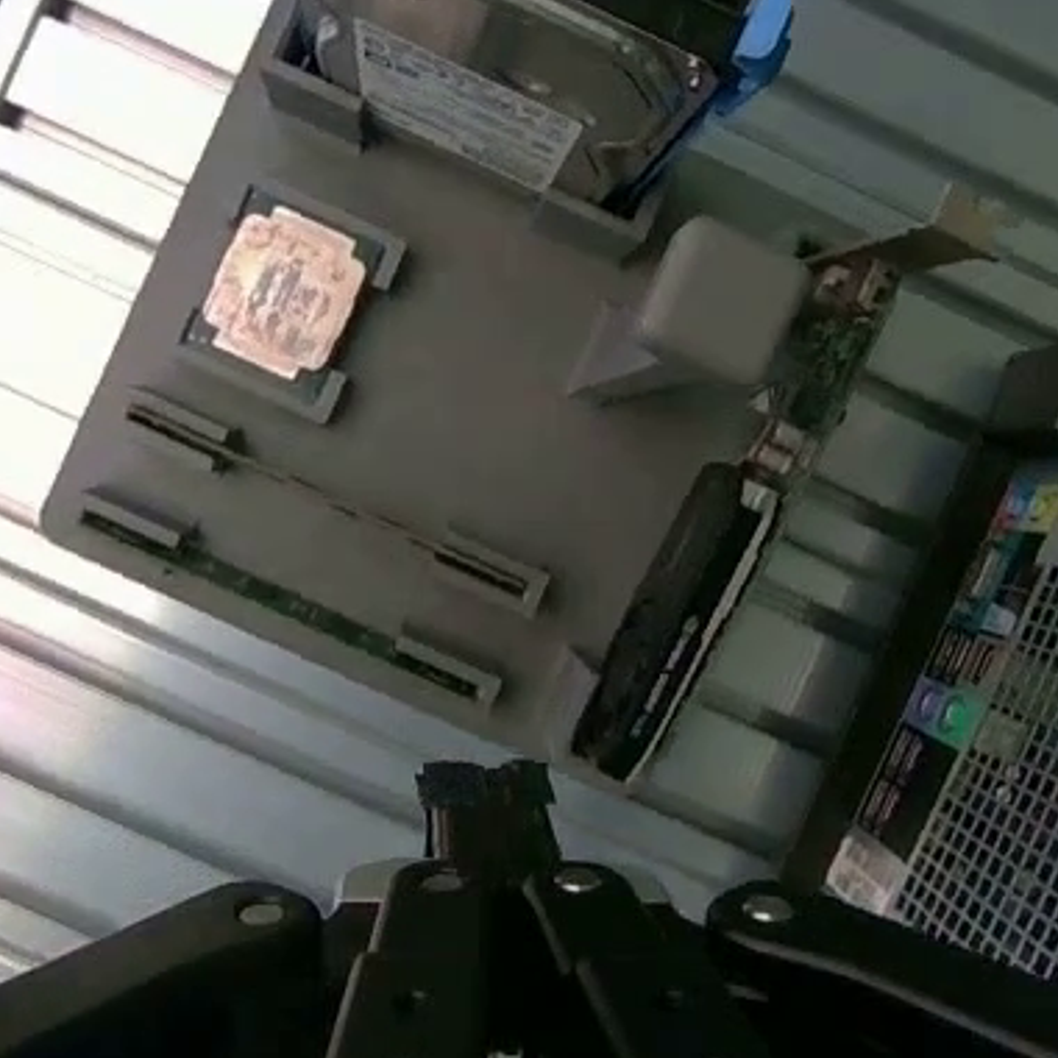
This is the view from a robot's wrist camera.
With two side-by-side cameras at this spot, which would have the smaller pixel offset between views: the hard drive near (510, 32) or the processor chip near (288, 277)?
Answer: the processor chip
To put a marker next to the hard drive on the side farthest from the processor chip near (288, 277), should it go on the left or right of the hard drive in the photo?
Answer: right
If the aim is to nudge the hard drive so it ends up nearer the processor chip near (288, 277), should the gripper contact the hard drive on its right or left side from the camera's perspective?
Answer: right
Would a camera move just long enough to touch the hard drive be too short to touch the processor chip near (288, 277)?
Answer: yes
